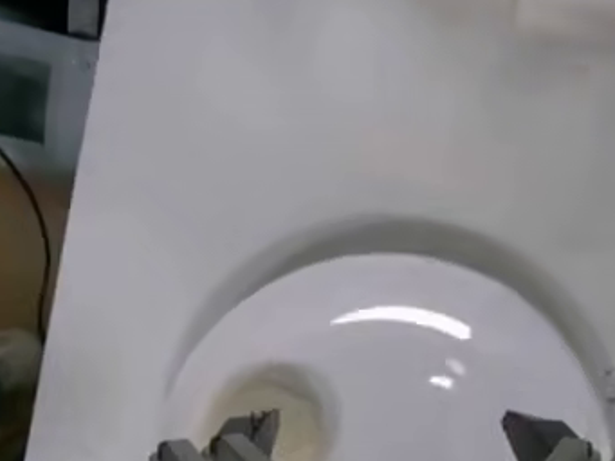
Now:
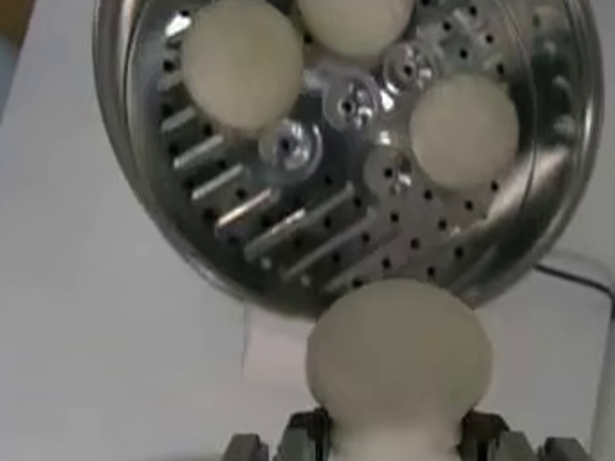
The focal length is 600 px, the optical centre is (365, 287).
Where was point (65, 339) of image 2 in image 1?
[239, 69]
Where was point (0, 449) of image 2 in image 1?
[171, 199]
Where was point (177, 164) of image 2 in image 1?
out of view
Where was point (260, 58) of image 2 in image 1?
out of view
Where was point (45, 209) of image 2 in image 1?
out of view
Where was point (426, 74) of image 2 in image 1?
out of view
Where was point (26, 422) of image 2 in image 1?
[197, 168]
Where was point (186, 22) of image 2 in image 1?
out of view
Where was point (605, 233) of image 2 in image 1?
out of view
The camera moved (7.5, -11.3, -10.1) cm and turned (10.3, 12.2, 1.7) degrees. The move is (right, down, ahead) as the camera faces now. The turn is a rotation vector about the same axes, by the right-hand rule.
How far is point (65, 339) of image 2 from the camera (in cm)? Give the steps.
Same point in image 1: (239, 69)
Lens distortion: small
Without the rotation = (239, 69) rotated by (-10.3, -12.2, -1.7) degrees = (102, 180)
Disparity in y = 180 - 339 = -159 px
Pixels from centre = 180 - 287 = -107 px
Depth = (focal length * move down - pixels from centre * move ahead) / disparity = (600 * (-11.3) - (-107) * (-10.1)) / (-159) = (-6780 - 1080.7) / (-159) = -7860.7 / (-159) = 49.4 cm
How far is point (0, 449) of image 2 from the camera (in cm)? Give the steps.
Same point in image 1: (171, 199)
Lens distortion: small
Without the rotation = (171, 199) rotated by (-10.3, -12.2, -1.7) degrees = (18, 313)
Disparity in y = 313 - 449 = -136 px
Pixels from centre = 313 - 287 = 26 px
Depth = (focal length * move down - pixels from centre * move ahead) / disparity = (600 * (-11.3) - 26 * (-10.1)) / (-136) = (-6780 - (-262.6)) / (-136) = -6517.4 / (-136) = 47.9 cm
